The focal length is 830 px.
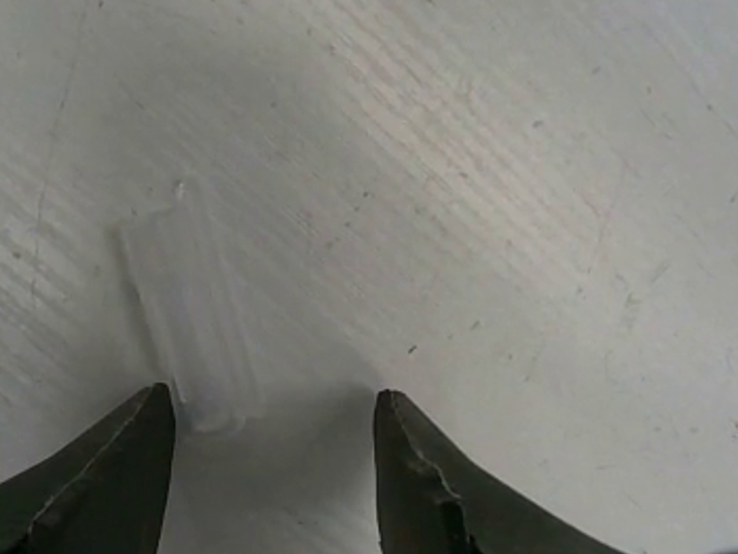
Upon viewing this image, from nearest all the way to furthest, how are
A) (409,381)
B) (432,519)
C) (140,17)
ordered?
1. (432,519)
2. (140,17)
3. (409,381)

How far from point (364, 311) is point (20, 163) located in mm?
64

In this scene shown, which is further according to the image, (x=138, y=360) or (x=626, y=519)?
(x=626, y=519)

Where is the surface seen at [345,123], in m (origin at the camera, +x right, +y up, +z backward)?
(-0.004, 0.026, -0.141)

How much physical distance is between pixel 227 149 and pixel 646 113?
0.239 ft

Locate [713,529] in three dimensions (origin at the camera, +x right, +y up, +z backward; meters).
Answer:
(0.069, -0.051, -0.170)

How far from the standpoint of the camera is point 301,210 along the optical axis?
0.143 meters

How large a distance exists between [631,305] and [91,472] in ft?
0.334

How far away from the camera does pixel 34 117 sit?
0.133m

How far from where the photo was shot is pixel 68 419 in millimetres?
145

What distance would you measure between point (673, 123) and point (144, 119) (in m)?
0.091

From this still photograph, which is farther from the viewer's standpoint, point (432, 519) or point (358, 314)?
point (358, 314)

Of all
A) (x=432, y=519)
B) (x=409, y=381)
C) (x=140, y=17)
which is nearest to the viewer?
(x=432, y=519)

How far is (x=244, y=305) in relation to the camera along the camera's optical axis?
14.5cm

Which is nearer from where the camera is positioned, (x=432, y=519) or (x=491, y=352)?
(x=432, y=519)

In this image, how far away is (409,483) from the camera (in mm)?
105

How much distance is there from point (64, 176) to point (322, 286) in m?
0.048

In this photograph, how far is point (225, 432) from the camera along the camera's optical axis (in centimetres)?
15.0

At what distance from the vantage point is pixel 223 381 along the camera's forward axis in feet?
0.484

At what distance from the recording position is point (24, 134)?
0.438 feet

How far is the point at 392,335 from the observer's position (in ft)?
0.494

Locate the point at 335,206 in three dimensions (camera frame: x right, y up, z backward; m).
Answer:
(-0.006, 0.012, -0.144)

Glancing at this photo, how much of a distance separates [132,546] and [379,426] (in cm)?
4.7
